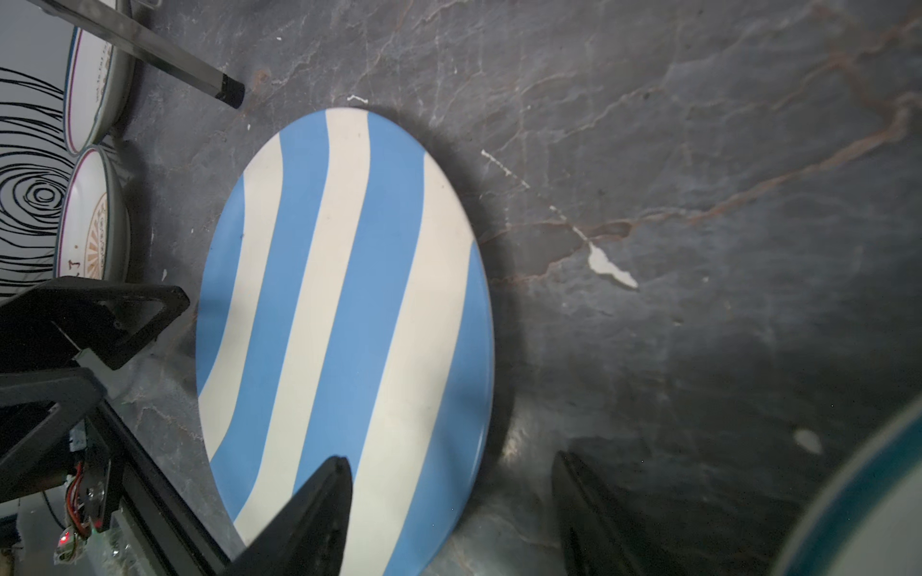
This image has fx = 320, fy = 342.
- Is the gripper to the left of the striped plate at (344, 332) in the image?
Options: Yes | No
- No
